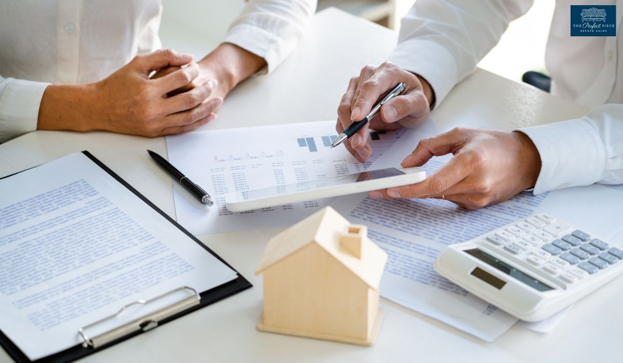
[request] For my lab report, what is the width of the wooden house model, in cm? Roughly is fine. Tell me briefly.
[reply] The breadth of the wooden house model is about 10 cm.
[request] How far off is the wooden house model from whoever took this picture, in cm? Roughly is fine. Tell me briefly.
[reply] The distance from the camera to the wooden house model is 65 cm.
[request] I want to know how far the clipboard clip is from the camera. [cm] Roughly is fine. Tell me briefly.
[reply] Along the camera's viewing axis, the clipboard clip is 68 cm out.
